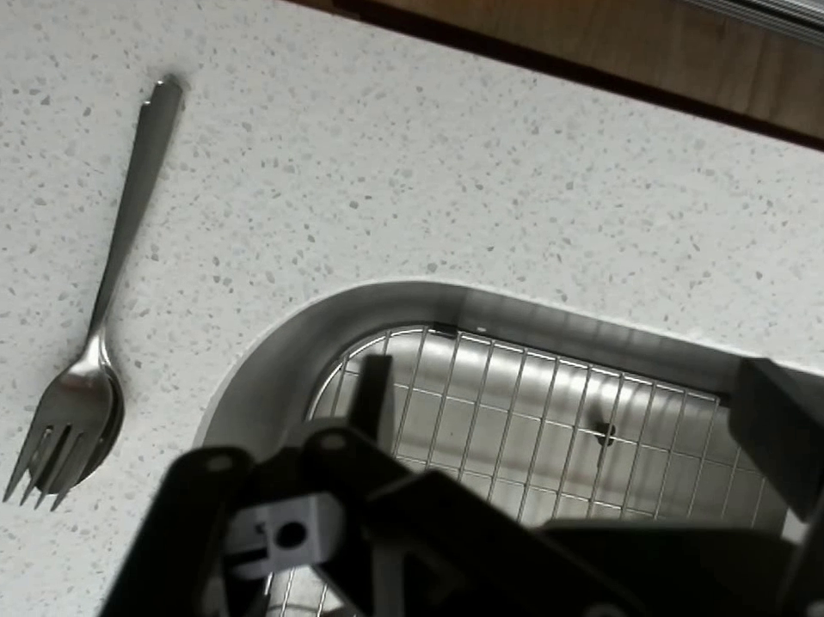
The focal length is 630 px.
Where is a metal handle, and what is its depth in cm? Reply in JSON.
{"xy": [161, 106], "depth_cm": 26.3}
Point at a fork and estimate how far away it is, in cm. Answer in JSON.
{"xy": [77, 402], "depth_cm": 25.1}
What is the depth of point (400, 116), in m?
0.274
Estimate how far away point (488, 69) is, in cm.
27.8
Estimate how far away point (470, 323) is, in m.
0.489
